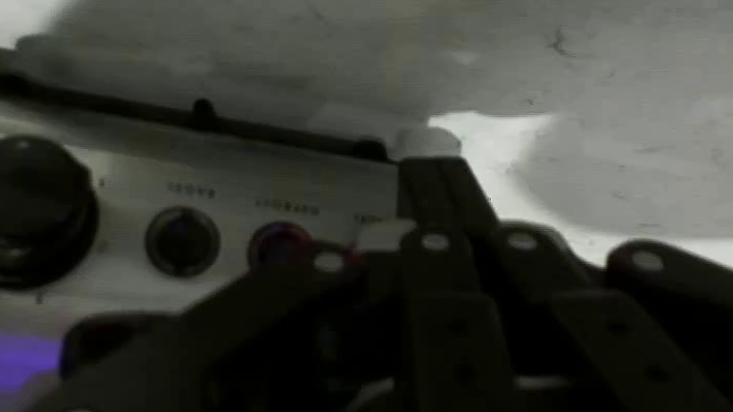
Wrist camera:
Query: What width must the gripper clear to close on the dark-centred button seen at [183, 241] (centimeters)?
Result: 1.7 cm
Query: I need the actual distance from the control panel seen at [112, 285] to the knob seen at [22, 213], not the on-screen one. (in centimeters)
Result: 2.4 cm
